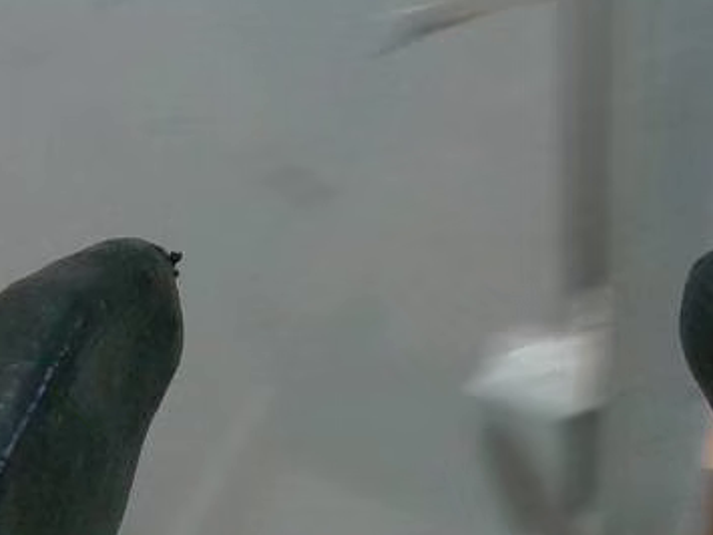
How far away does pixel (529, 71) sit from the point where this was shot? Give it in metres. Digits only.
0.198
Compute the depth of pixel (575, 481) in camera coordinates. Give it in metres. Digits only.
0.304
How much distance lies between pixel (677, 161) and pixel (77, 517), point to point? Give it in metres. Digits only.
0.175
Give me the direct distance from pixel (711, 200) to pixel (529, 71). Give it in metres. Digits only.
0.059
what is distance of pixel (711, 200) to the camera
Give it in metres. Digits only.
0.208
How far apart are pixel (575, 481) and pixel (33, 352) in real space, point to point? Give it in metres. Digits only.
0.268
